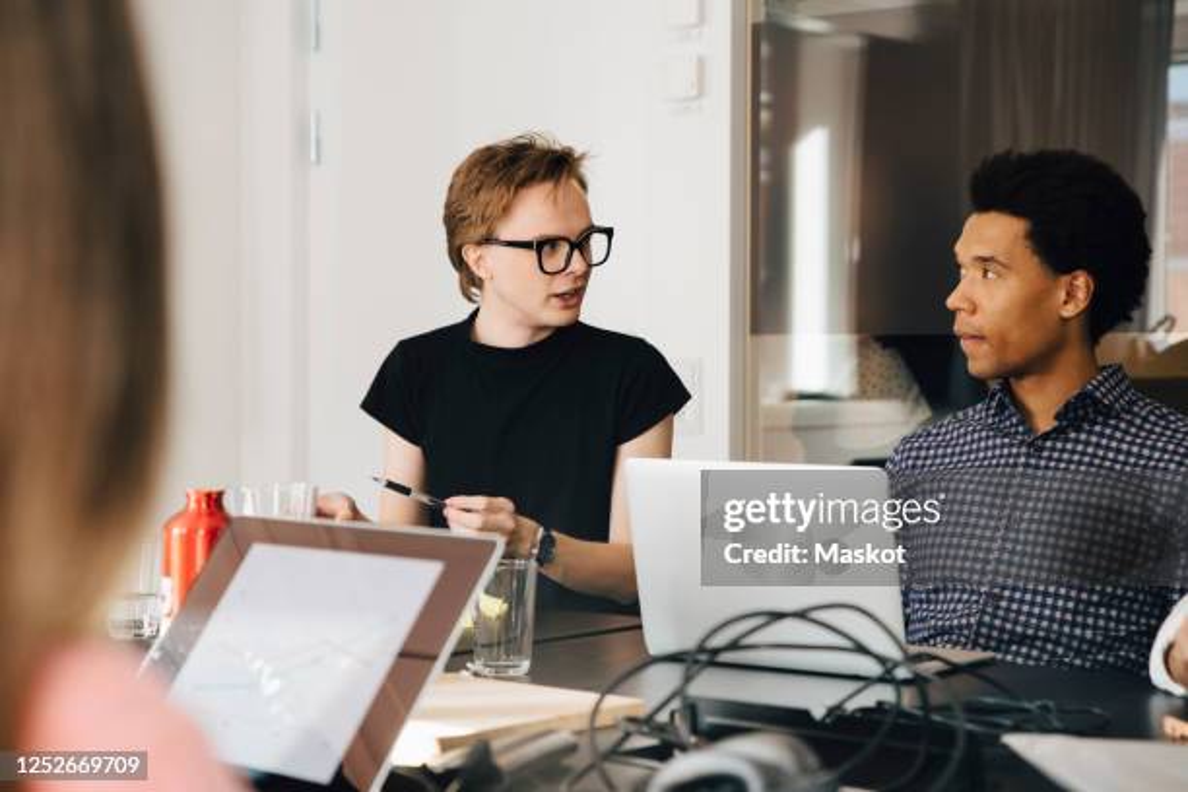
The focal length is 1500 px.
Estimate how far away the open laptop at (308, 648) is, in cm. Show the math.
Edge pixels: (353, 551), (237, 767)
Real size ≈ 18.3 cm
Apparent size = √((353 - 237)² + (767 - 551)²) = 245 px
Depth = focal length · real size / apparent size = 1500 · 18.3 / 245 = 112.0 cm
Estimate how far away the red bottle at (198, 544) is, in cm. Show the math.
Edge pixels: (224, 491), (164, 601)
Real size ≈ 14.1 cm
Apparent size = √((224 - 164)² + (601 - 491)²) = 125 px
Depth = focal length · real size / apparent size = 1500 · 14.1 / 125 = 169.2 cm
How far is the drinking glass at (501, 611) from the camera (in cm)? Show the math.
Edge pixels: (508, 558), (497, 678)
Real size ≈ 13.2 cm
Apparent size = √((508 - 497)² + (678 - 558)²) = 121 px
Depth = focal length · real size / apparent size = 1500 · 13.2 / 121 = 163.6 cm
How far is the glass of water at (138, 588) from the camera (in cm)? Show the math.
Edge pixels: (150, 542), (130, 642)
Real size ≈ 13.1 cm
Apparent size = √((150 - 130)² + (642 - 542)²) = 102 px
Depth = focal length · real size / apparent size = 1500 · 13.1 / 102 = 192.6 cm
